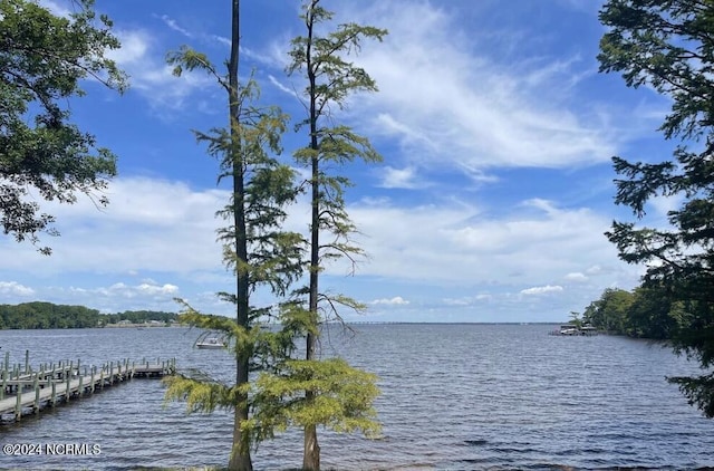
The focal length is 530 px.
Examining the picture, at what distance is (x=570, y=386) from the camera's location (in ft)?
151

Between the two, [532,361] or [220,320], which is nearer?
[220,320]

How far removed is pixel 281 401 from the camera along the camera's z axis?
497 inches

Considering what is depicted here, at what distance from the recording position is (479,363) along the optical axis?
6994 cm

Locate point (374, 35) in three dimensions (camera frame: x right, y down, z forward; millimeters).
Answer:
(437, -5060, 13445)

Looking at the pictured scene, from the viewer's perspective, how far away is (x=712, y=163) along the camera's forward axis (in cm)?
1480

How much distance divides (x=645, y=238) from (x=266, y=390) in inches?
469

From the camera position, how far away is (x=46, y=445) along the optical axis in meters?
23.6

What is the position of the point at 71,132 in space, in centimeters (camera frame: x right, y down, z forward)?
(-571, -207, 1066)

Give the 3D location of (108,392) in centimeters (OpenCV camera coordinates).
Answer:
(-1940, 1225, 4159)

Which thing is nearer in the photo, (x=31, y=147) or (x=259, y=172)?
(x=31, y=147)

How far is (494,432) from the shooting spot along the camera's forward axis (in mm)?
27375

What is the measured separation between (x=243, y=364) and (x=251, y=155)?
499 cm

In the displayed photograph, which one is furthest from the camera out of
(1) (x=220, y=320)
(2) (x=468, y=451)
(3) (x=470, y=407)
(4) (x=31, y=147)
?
(3) (x=470, y=407)

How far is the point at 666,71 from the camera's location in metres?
16.0

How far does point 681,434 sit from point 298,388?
24071mm

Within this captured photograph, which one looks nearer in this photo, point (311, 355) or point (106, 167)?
point (106, 167)

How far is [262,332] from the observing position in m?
12.4

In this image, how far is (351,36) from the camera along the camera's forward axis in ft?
44.3

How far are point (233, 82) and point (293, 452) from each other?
16.8 metres

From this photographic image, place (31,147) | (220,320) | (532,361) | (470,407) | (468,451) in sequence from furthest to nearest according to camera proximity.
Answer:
(532,361), (470,407), (468,451), (220,320), (31,147)

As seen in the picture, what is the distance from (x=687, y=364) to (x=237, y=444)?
248 ft

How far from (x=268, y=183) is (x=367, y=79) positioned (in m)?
3.76
